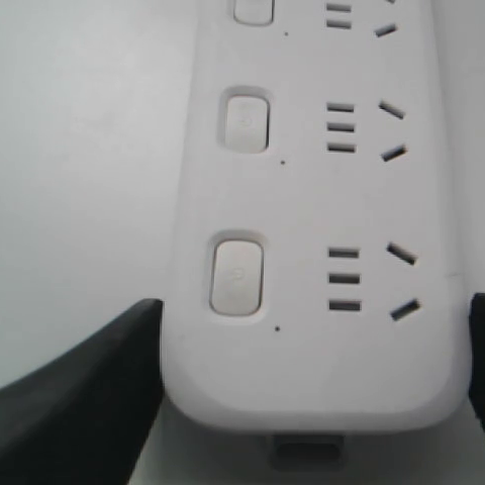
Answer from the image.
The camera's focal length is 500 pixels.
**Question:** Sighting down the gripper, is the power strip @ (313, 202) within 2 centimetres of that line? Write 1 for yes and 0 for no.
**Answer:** 0

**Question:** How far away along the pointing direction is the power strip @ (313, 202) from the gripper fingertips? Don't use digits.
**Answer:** One centimetre.

